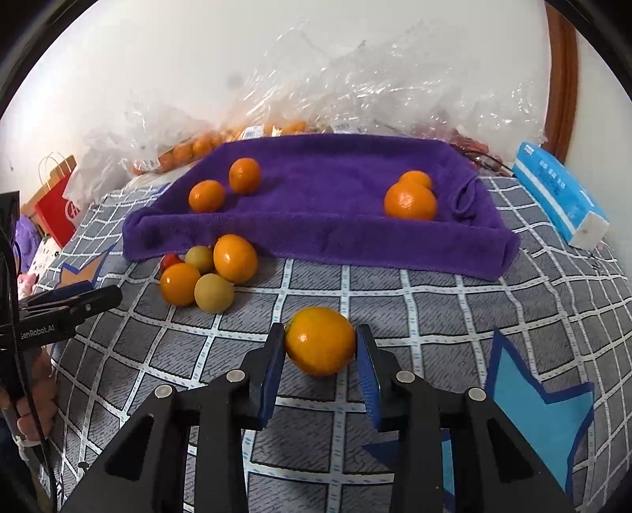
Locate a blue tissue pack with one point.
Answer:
[561,197]

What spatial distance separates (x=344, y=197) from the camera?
9.21 inches

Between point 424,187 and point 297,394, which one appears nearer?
point 297,394

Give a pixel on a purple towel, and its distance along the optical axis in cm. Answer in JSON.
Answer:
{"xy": [336, 221], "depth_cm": 15.8}

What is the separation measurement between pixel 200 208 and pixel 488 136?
45.4 cm

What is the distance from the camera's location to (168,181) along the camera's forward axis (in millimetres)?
332

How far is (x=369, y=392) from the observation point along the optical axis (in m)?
0.076

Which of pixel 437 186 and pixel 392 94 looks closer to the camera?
pixel 437 186

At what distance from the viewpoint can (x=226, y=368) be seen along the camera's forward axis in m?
0.125

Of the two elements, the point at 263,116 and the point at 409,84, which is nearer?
the point at 409,84

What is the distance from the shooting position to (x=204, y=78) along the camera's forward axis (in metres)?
0.351

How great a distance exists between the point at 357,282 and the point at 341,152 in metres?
0.215

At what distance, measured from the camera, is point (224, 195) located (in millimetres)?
237

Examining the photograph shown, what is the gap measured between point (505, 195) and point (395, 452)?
0.301 meters

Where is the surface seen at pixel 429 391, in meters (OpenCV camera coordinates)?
(0.035, 0.039, 0.065)

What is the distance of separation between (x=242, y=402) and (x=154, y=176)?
0.477 m

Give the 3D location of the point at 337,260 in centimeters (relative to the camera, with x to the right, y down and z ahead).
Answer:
(1.2, -0.6, 17.5)

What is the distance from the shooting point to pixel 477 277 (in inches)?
6.04

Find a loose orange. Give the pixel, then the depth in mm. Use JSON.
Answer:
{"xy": [320, 341], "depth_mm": 98}

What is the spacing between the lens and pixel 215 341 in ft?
0.455
